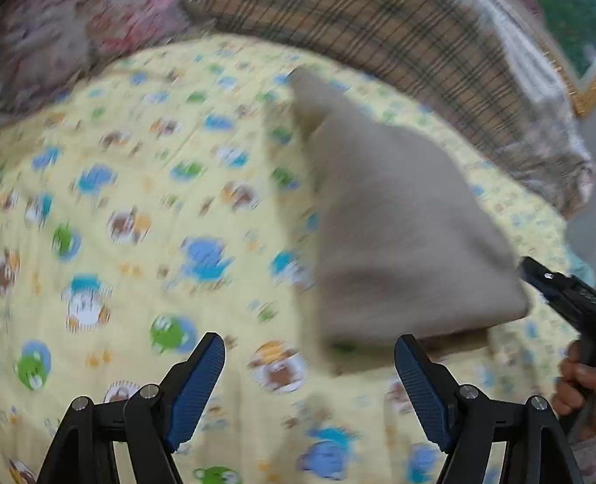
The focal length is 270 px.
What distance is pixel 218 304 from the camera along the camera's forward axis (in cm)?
17.8

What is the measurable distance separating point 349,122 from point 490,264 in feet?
0.60

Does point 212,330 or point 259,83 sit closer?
point 212,330

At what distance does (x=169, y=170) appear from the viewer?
232 mm

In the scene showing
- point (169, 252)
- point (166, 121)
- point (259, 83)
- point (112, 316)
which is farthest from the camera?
point (259, 83)

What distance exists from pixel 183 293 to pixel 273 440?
0.373 ft

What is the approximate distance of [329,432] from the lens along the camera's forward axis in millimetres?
145

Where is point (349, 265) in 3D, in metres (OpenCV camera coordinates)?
(0.034, 0.015, 0.174)

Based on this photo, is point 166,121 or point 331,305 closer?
point 331,305

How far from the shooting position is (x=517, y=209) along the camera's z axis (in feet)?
1.93

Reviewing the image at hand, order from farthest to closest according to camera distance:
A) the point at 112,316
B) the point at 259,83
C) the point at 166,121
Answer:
the point at 259,83 > the point at 166,121 > the point at 112,316

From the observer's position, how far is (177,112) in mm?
285

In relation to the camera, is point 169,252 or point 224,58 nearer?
point 169,252

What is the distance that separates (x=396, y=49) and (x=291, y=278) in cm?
54.0

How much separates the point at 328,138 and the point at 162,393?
0.23 meters

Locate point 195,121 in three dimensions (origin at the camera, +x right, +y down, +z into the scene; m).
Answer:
(-0.124, -0.149, 0.289)

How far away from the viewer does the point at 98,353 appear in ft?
0.39

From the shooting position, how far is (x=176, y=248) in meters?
0.19

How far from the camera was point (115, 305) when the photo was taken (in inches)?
5.65

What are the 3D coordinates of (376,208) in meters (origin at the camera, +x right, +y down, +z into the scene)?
(0.055, -0.024, 0.184)

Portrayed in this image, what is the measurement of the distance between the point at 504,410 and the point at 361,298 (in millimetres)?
118

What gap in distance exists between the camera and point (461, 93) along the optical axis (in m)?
0.48

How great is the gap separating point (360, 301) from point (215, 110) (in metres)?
0.30
